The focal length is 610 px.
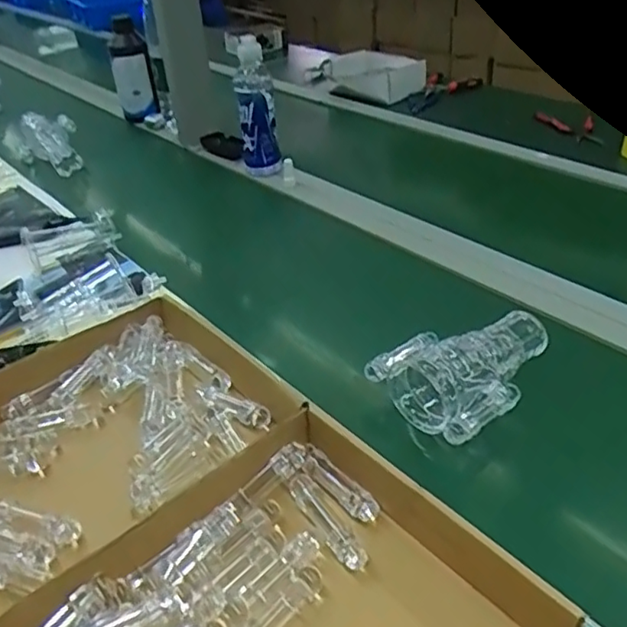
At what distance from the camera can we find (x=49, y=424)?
0.615 meters

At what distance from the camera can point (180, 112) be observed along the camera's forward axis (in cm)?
136.1

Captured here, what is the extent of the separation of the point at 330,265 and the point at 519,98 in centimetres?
67.2

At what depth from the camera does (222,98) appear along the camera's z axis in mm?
1413

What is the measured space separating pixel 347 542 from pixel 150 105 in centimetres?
128.2

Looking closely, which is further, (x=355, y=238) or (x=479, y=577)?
(x=355, y=238)

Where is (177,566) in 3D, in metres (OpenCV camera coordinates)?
(-0.104, 0.193, 0.464)

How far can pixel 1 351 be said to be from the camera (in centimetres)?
76.0

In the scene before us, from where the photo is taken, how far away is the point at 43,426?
61.3 cm

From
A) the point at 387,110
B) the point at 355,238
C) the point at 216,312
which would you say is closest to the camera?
the point at 387,110

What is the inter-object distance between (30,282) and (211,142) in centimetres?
55.3

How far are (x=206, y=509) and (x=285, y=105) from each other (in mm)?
1293

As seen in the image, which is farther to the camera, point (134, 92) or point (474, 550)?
point (134, 92)

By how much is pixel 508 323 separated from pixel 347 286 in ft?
3.845

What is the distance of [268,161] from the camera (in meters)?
1.151

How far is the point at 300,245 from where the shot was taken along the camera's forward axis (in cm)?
170.5

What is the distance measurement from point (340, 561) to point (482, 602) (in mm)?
109

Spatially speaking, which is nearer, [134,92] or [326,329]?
[134,92]

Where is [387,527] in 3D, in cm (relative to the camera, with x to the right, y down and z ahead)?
(6.1, 17.7, 50.1)

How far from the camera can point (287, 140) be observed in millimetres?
1683

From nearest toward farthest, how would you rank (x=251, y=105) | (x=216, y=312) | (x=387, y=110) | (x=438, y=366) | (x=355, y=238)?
(x=438, y=366) → (x=251, y=105) → (x=387, y=110) → (x=355, y=238) → (x=216, y=312)

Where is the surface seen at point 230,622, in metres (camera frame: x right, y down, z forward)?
(-0.060, 0.225, 0.443)

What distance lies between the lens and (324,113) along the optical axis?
173.7 cm
